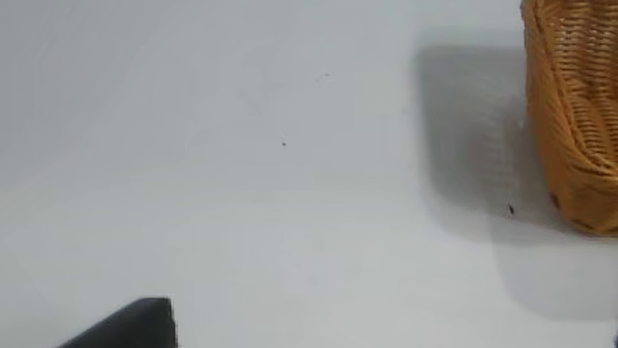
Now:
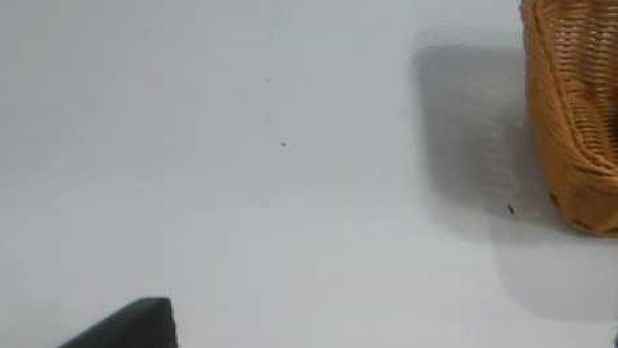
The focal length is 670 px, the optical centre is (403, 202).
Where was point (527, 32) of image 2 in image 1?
[528, 31]
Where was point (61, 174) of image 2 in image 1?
[60, 173]
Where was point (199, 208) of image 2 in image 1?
[199, 208]
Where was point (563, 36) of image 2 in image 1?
[564, 35]
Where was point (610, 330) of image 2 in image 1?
[611, 330]
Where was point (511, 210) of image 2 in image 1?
[512, 210]
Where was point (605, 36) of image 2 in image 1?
[606, 35]
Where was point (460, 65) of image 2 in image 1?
[460, 64]
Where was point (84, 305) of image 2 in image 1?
[84, 304]
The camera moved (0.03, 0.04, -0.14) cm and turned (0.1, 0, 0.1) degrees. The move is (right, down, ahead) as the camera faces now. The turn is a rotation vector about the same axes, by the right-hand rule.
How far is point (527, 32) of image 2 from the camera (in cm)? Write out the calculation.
Match in image 1: (528, 31)
Lens distortion: small
Without the rotation = (528, 31) rotated by (-0.1, 0, -0.1) degrees = (528, 32)
Shift in x = 528 − 527 = 1 px, too small to triangulate
Estimated depth ≈ 47.0 cm
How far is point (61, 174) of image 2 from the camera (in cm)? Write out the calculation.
Match in image 1: (60, 173)
Lens distortion: small
Without the rotation = (60, 173) rotated by (-0.1, 0, -0.1) degrees = (60, 175)
Shift in x = 60 − 61 = -1 px, too small to triangulate
Estimated depth ≈ 45.3 cm
